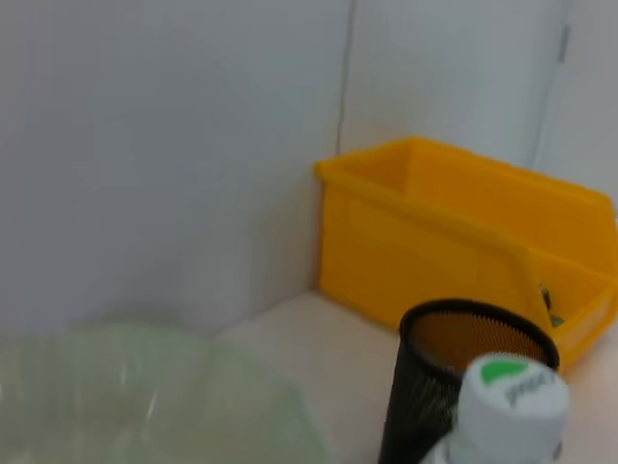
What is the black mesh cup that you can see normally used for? Holding pens and pencils.
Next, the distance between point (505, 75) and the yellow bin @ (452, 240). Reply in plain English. It's about 335 millimeters.
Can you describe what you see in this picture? A yellow open-fronted bin stands against a pale wall, with a black mesh cup, a white-capped item and a blurry pale green rounded object in front of it.
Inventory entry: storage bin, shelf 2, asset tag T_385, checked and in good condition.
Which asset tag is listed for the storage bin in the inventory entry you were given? T_385
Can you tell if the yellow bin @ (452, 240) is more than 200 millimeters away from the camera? Yes
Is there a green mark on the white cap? Yes, there is a green mark on top of it.
